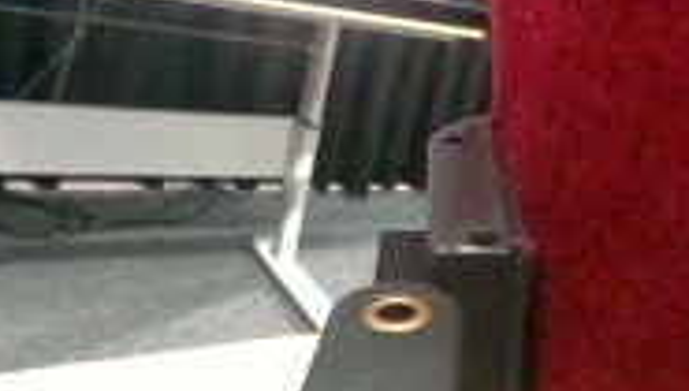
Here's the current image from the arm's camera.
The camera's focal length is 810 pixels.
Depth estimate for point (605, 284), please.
As far as I can tell, point (605, 284) is 0.2 feet from the camera.
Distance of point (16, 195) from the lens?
From where the picture was taken, point (16, 195) is about 6.8 feet away.
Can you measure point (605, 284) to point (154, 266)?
The vector from point (605, 284) to point (154, 266) has a length of 6.2 feet.
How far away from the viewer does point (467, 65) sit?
Point (467, 65) lies at roughly 7.8 feet from the camera.
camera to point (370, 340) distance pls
The camera sees point (370, 340) at a depth of 0.2 feet.
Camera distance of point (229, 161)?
The scene depth at point (229, 161) is 6.0 feet.
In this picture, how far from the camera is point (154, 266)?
The estimated depth of point (154, 266) from the camera is 6.2 feet.
